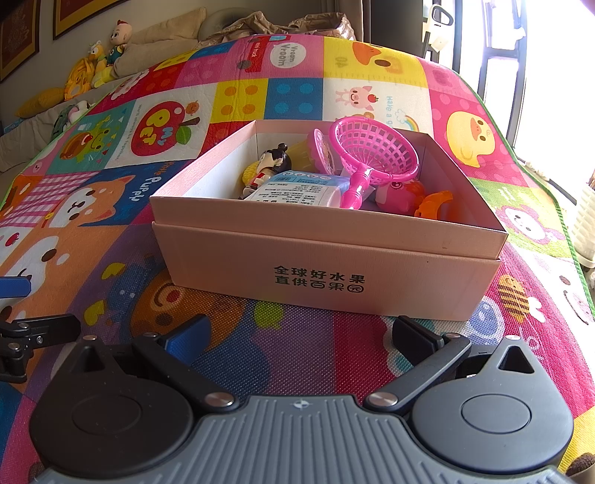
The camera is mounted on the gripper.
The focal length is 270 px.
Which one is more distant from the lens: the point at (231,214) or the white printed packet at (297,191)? The white printed packet at (297,191)
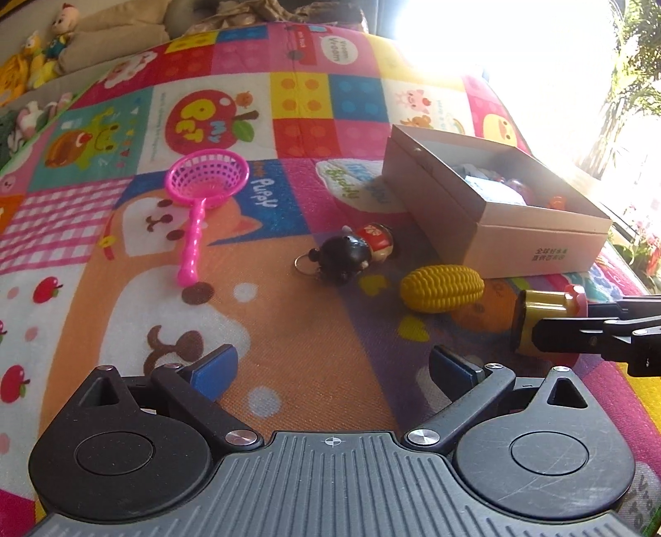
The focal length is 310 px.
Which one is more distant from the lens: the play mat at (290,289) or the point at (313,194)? The point at (313,194)
